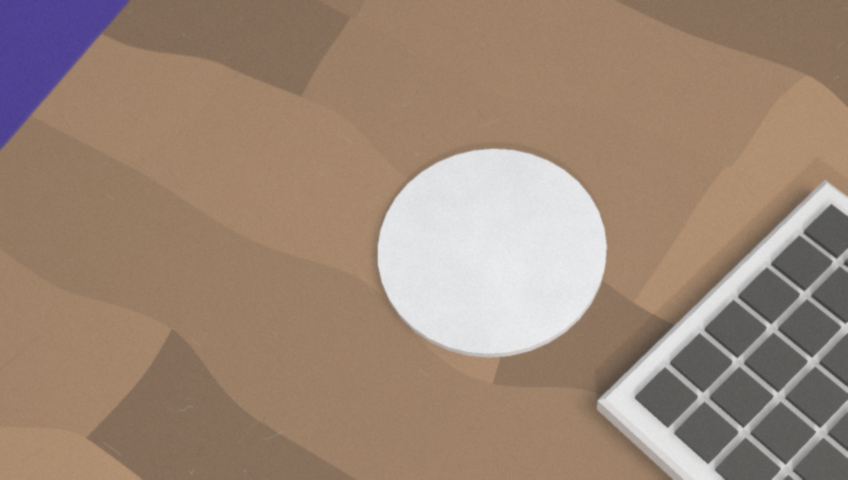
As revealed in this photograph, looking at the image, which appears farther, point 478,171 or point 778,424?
point 478,171

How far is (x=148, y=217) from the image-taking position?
51.7 cm

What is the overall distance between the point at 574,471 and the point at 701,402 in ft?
0.174

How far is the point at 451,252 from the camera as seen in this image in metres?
0.490

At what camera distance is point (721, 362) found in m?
0.443

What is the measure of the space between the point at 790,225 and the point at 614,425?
105mm

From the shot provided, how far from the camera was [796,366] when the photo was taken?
0.439m

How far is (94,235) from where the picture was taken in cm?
51.5

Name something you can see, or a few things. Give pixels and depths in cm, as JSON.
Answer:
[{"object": "coaster", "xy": [492, 253], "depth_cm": 48.7}]

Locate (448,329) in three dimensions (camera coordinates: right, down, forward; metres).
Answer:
(0.010, 0.035, 0.474)

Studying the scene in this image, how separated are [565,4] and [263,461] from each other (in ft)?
0.799

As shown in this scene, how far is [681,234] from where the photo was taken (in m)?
0.487

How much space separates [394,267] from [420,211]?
1.08 inches

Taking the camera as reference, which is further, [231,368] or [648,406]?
[231,368]

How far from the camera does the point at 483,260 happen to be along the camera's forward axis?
48.6 centimetres

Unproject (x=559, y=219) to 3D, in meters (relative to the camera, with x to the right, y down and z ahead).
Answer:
(0.055, -0.008, 0.491)

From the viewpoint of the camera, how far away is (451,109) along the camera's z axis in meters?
0.526

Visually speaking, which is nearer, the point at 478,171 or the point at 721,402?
the point at 721,402
